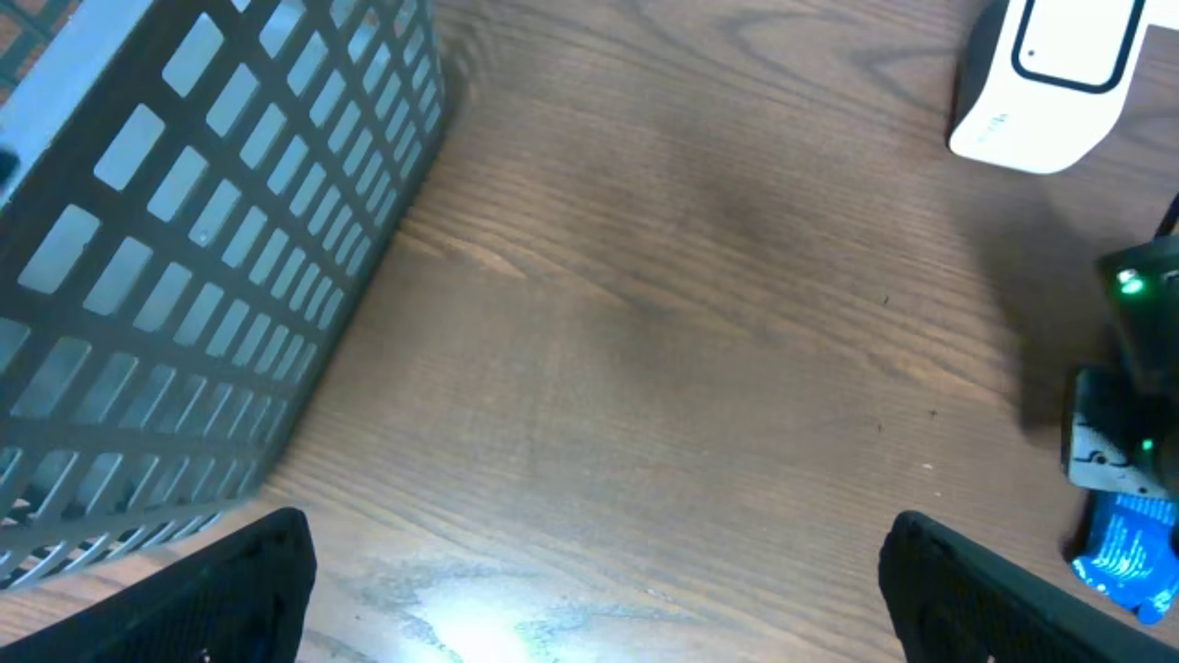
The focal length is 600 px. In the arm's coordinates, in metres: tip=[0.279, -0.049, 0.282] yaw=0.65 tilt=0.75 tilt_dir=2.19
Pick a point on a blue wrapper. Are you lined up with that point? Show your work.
Blue wrapper: pixel (1128, 564)
Where the gripper would land if lowered vertically: (574, 519)
Offset right in the image ≈ 0.333 m
Offset up in the image ≈ -0.022 m
Image right, in the arm's axes = (cos(yaw), sin(yaw)) = (cos(0.65), sin(0.65)) = (0.796, 0.605)
Image up, in the arm's axes = (-sin(yaw), cos(yaw)) = (-0.605, 0.796)
Move = offset right × image right + offset up × image up = 0.333 × (0.796, 0.605) + (-0.022) × (-0.605, 0.796) = (0.278, 0.184) m
Goal = tip + move = (0.279, -0.049) + (0.278, 0.184) = (0.557, 0.135) m
Distance to move = √(0.278² + 0.184²) = 0.333 m
Lined up (within 0.02 m)? 0.333 ≥ 0.02, so no
